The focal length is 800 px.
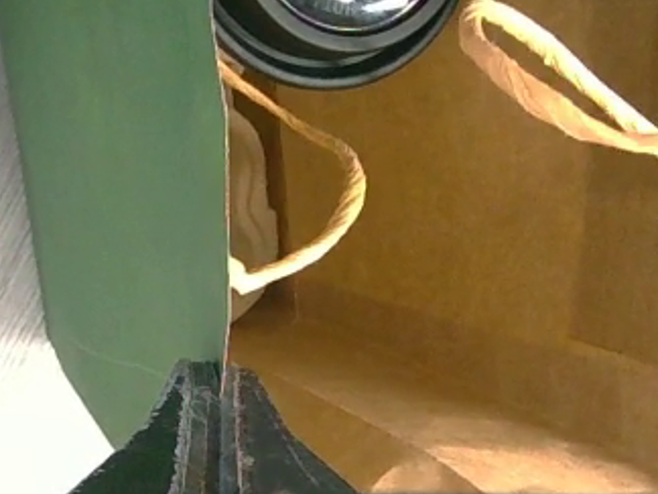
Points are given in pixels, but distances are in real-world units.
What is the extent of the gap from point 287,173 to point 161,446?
0.257 metres

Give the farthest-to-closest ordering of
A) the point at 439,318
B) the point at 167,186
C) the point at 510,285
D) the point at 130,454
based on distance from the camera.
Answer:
the point at 439,318
the point at 510,285
the point at 167,186
the point at 130,454

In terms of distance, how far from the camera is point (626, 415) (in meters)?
0.196

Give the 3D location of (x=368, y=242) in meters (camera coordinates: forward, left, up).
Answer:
(0.304, -0.014, 0.001)

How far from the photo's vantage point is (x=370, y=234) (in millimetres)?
302

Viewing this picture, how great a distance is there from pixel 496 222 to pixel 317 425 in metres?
0.080

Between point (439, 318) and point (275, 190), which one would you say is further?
point (275, 190)

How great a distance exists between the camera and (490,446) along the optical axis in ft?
0.638

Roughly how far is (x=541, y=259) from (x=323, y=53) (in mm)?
80

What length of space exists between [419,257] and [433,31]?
0.266ft

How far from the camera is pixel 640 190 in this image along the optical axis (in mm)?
195

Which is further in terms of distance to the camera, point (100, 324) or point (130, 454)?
point (100, 324)

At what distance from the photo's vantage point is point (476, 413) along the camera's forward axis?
22.0 centimetres

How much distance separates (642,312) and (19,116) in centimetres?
25.7

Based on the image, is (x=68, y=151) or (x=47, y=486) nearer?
(x=68, y=151)

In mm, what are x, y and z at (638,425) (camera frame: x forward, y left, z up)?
(193, -72, -42)

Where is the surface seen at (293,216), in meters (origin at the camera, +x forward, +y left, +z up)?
(0.351, 0.016, 0.013)

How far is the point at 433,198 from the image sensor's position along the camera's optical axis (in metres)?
0.267

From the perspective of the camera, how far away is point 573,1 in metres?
0.206

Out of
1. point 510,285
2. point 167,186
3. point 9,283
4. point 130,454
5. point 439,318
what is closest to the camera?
point 130,454

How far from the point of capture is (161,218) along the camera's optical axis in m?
0.164

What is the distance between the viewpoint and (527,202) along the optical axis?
22.9 cm

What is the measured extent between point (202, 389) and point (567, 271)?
12.1 cm
